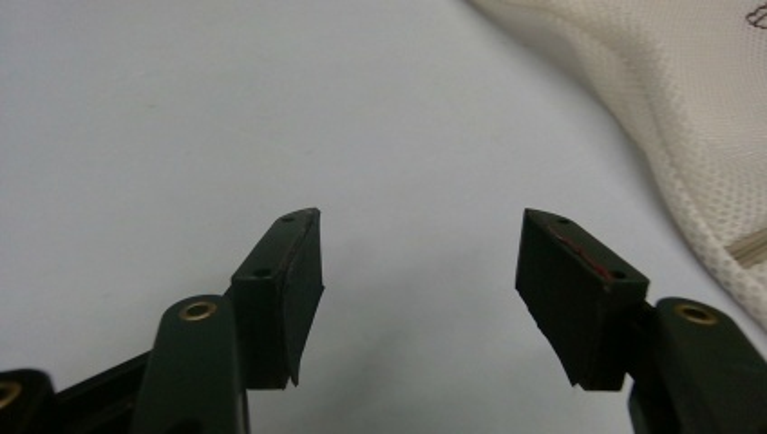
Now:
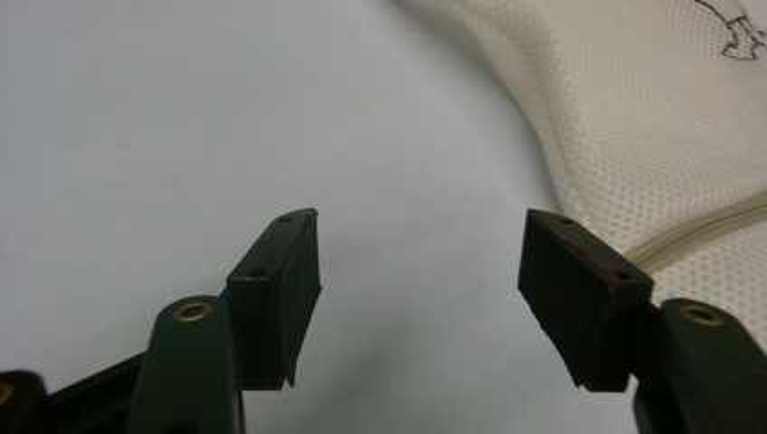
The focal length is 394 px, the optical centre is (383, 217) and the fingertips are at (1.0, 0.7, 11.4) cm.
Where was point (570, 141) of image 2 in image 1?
[677, 137]
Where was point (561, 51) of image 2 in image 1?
[667, 59]
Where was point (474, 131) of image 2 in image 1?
[573, 131]
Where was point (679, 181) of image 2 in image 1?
out of view
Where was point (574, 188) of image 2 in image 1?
[680, 180]
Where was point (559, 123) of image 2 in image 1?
[665, 122]
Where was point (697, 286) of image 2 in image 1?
out of view
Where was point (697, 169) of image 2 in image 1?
out of view
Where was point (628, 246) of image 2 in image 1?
[738, 234]
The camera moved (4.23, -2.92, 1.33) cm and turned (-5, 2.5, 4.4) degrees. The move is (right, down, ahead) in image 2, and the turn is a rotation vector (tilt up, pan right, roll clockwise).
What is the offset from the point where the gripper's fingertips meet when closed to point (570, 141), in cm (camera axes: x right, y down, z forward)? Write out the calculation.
Same point in image 1: (677, 137)
Lens distortion: small
With the camera's turn undone = (677, 137) rotated by (5, -2.5, -4.4) degrees = (649, 82)
Parallax in x = 649 - 570 = 79 px
Pixels from centre = 649 - 383 = 266 px
Depth = (focal length · move right - pixels from centre · move ahead) / parallax = (394 · 4.23 - 266 · 1.33) / 79 = (1666.62 - 353.78) / 79 = 1312.84 / 79 = 16.6 cm
Right of the camera = (x - centre x) · depth / focal length = (570 - 383) · 16.6 / 394 = 7.9 cm
Down from the camera = (y - centre y) · depth / focal length = (141 - 217) · 16.6 / 394 = -3.2 cm
From the fingertips = (right, down, depth) - fingertips = (7.9, -3.2, 16.6) - (1.0, 0.7, 11.4) = (6.9, -3.9, 5.2) cm
If I closed now, would that point be between the fingertips? no
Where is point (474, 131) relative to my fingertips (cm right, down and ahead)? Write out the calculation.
Same point in image 1: (573, 131)
Lens distortion: small
With the camera's turn undone = (573, 131) rotated by (5, -2.5, -4.4) degrees = (548, 82)
Parallax in x = 548 - 474 = 74 px
Pixels from centre = 548 - 383 = 165 px
Depth = (focal length · move right - pixels from centre · move ahead) / parallax = (394 · 4.23 - 165 · 1.33) / 74 = (1666.62 - 219.45) / 74 = 1447.17 / 74 = 19.6 cm
Right of the camera = (x - centre x) · depth / focal length = (474 - 383) · 19.6 / 394 = 4.5 cm
Down from the camera = (y - centre y) · depth / focal length = (131 - 217) · 19.6 / 394 = -4.3 cm
From the fingertips = (right, down, depth) - fingertips = (4.5, -4.3, 19.6) - (1.0, 0.7, 11.4) = (3.5, -5.0, 8.2) cm
If I closed now, would that point be between the fingertips? no
